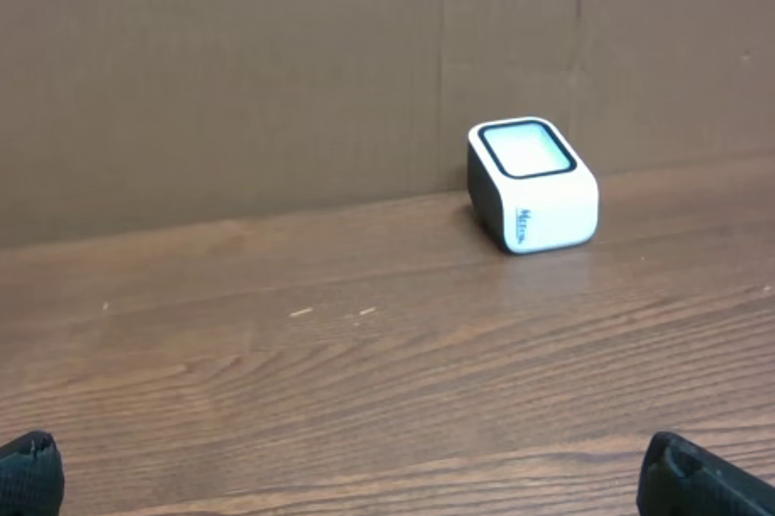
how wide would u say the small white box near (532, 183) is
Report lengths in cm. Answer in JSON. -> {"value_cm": 11.2}
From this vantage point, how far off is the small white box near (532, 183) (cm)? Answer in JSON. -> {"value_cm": 47.8}
